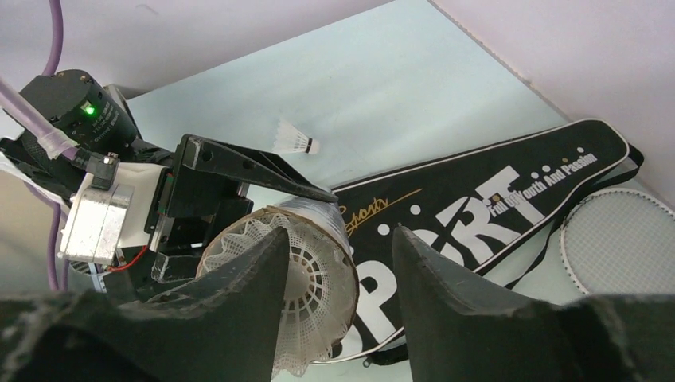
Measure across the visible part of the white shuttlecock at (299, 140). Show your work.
Real span ≈ 7.4 cm
Endpoints: (276, 135), (319, 145)
Apparent span = √((319 - 276)² + (145 - 135)²) = 44 px
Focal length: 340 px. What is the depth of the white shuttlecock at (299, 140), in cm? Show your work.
Depth = focal length · real span / apparent span = 340 · 7.4 / 44 = 57.2 cm
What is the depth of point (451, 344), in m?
0.064
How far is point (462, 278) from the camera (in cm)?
8.6
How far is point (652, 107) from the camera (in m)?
0.556
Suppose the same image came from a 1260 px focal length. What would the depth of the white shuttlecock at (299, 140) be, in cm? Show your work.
Depth = focal length · real span / apparent span = 1260 · 7.4 / 44 = 211.9 cm
